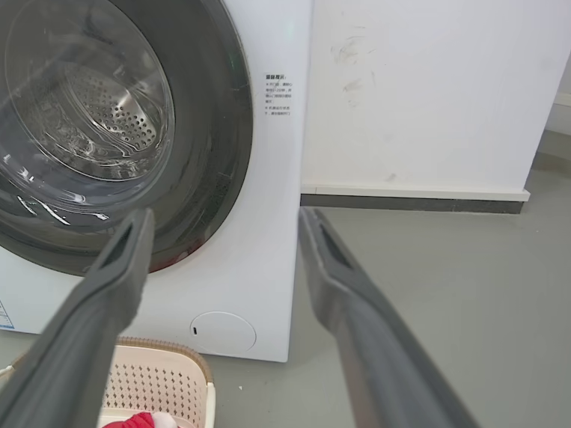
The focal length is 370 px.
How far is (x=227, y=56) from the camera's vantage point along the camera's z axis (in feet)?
1.17

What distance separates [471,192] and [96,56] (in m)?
1.05

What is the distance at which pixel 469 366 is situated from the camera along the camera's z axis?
73.4cm

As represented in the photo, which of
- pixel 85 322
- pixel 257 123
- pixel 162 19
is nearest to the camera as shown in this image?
pixel 85 322

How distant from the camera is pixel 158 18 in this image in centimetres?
35.1

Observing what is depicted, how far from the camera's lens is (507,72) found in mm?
985

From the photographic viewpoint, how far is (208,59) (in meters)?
0.36

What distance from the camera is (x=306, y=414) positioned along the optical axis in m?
0.62

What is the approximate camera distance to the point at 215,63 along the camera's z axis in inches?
14.26

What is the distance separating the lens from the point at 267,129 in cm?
44.0

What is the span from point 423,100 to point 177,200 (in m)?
0.79

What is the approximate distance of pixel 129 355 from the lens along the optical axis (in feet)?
1.78

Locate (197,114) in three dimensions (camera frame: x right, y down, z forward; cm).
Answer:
(-9.9, -11.1, 40.0)

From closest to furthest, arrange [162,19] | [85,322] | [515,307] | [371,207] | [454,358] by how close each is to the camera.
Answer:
[85,322] → [162,19] → [454,358] → [515,307] → [371,207]

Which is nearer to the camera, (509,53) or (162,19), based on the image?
(162,19)

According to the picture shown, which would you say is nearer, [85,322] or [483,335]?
[85,322]

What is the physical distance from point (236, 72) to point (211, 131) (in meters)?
0.07

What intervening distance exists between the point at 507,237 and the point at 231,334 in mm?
825

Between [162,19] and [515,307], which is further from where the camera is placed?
[515,307]

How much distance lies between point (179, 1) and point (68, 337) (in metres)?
0.36

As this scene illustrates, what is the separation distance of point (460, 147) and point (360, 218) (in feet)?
1.06

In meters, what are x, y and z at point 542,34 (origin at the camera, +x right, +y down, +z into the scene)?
(0.598, -0.421, 0.942)

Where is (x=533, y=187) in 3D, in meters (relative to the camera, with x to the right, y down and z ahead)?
(0.793, -0.089, 1.335)
